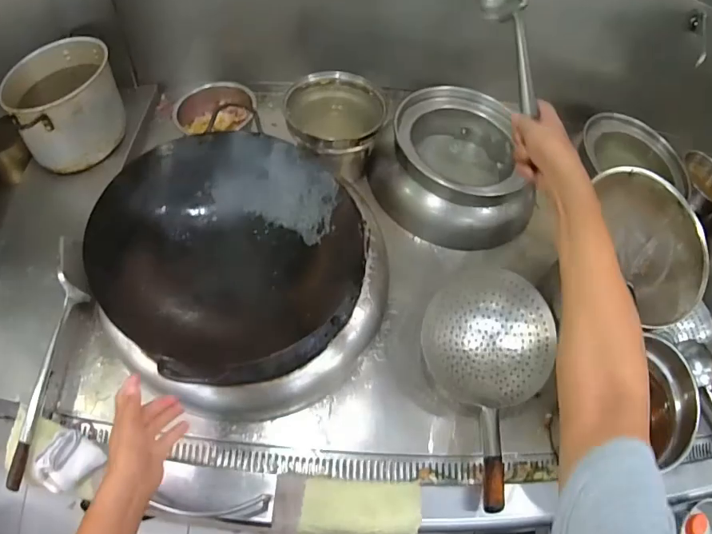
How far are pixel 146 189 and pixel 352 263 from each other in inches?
14.91

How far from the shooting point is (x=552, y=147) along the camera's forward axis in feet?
1.628

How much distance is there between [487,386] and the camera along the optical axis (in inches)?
33.75

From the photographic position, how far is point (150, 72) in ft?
3.975

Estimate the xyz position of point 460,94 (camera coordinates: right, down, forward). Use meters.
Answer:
(0.249, -0.391, 1.060)

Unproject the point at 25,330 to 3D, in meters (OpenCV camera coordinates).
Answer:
(-0.629, 0.127, 0.784)

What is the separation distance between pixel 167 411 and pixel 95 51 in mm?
918

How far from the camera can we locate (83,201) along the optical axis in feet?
3.179

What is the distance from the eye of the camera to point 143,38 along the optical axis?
3.649 feet

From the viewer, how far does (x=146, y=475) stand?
1.580 feet

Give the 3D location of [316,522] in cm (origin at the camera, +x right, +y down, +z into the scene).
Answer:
(-4.9, 39.9, 69.3)

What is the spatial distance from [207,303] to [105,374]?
298 mm

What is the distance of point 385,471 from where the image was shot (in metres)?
0.790

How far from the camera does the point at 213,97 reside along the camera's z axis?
111.8cm

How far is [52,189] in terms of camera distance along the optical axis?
0.993 meters
